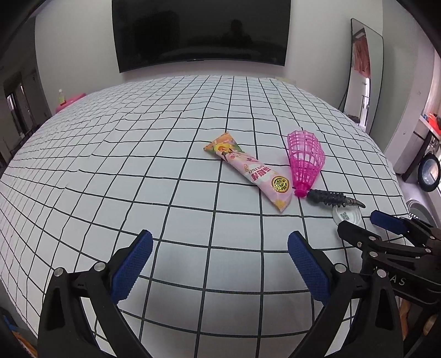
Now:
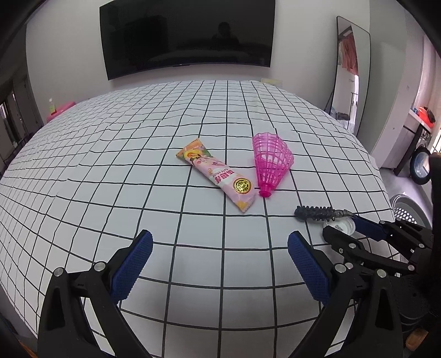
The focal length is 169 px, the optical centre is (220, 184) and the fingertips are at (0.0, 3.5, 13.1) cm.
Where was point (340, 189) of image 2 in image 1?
[365, 192]
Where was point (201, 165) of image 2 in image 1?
[235, 160]
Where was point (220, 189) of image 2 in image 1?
[255, 187]
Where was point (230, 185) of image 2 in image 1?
[269, 183]
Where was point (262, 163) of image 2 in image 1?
[299, 162]
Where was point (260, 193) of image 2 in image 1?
[295, 193]
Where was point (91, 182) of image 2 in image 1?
[106, 174]
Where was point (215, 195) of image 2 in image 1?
[251, 193]
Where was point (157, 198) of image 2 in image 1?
[185, 194]
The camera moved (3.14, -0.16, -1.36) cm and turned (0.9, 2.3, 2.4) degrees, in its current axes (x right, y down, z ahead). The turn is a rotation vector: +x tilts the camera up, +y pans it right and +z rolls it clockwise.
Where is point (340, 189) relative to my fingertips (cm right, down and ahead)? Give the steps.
Match in image 1: (365, 192)
Lens distortion: too large to triangulate
Depth ≈ 20.5 cm
Right of the camera ≈ 17.8 cm
Down from the camera ≈ 0.8 cm
Offset = (right, down, depth) - fingertips = (17.8, 0.8, 20.5) - (0.0, 3.5, 13.1) = (17.8, -2.7, 7.4) cm
Would closing now pinch that exact spot? no
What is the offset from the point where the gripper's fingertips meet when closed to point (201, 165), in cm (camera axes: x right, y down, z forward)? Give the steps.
Match in image 1: (235, 160)
Lens distortion: small
Without the rotation = (235, 160) rotated by (-0.9, -2.3, -2.4) degrees = (227, 162)
Disparity in x = 227 - 201 = 26 px
Pixels from centre = 227 - 220 = 7 px
Depth = (focal length × move right - pixels from centre × move ahead) / disparity = (169 × 3.14 - 7 × (-1.36)) / 26 = (530.66 - (-9.52)) / 26 = 540.18 / 26 = 20.8 cm
Right of the camera = (x - centre x) × depth / focal length = (201 - 220) × 20.8 / 169 = -2.3 cm
Down from the camera = (y - centre y) × depth / focal length = (165 - 184) × 20.8 / 169 = -2.3 cm
Offset = (right, down, depth) - fingertips = (-2.3, -2.3, 20.8) - (0.0, 3.5, 13.1) = (-2.3, -5.8, 7.7) cm
Would closing now pinch that exact spot? no
